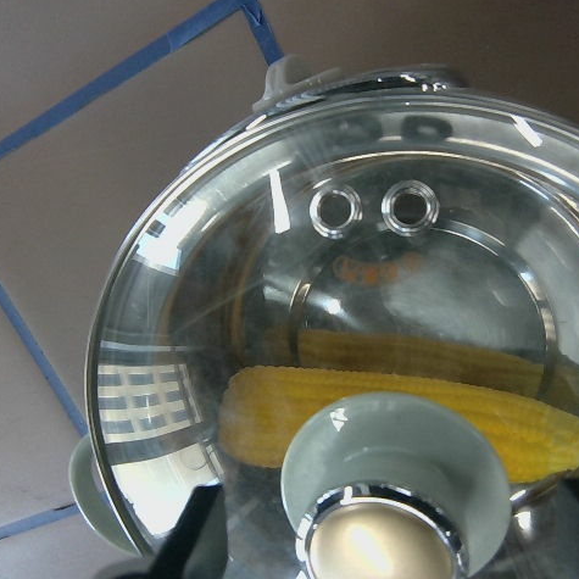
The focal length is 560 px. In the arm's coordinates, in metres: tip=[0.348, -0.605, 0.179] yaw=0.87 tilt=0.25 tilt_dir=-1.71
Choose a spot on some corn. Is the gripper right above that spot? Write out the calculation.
Corn: pixel (504, 424)
Where the gripper would land: (387, 494)
Error right in the picture ≈ 0.037 m
Error up in the picture ≈ -0.018 m, after correcting for the viewing angle (in raw pixels, the point is above the landing spot)
Picture right, in the arm's axes = (cos(yaw), sin(yaw)) = (cos(0.87), sin(0.87)) = (0.645, 0.764)
Picture up, in the arm's axes = (-sin(yaw), cos(yaw)) = (-0.764, 0.645)
Move = error right × picture right + error up × picture up = 0.037 × (0.645, 0.764) + (-0.018) × (-0.764, 0.645) = (0.038, 0.017) m
New position = tip + move = (0.348, -0.605) + (0.038, 0.017) = (0.386, -0.588) m
Length of the move = √(0.038² + 0.017²) = 0.042 m
Lined up (within 0.02 m)? 0.042 ≥ 0.02, so no
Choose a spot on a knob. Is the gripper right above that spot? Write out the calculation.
Knob: pixel (380, 535)
Where the gripper would land: (387, 494)
Error right in the picture ≈ 0.002 m
Error up in the picture ≈ 0.008 m, after correcting for the viewing angle (in raw pixels, the point is below the landing spot)
Picture right, in the arm's axes = (cos(yaw), sin(yaw)) = (cos(0.87), sin(0.87)) = (0.645, 0.764)
Picture up, in the arm's axes = (-sin(yaw), cos(yaw)) = (-0.764, 0.645)
Move = error right × picture right + error up × picture up = 0.002 × (0.645, 0.764) + 0.008 × (-0.764, 0.645) = (-0.005, 0.007) m
New position = tip + move = (0.348, -0.605) + (-0.005, 0.007) = (0.343, -0.598) m
Length of the move = √((-0.005)² + 0.007²) = 0.009 m
Lined up (within 0.02 m)? 0.009 < 0.02, so yes
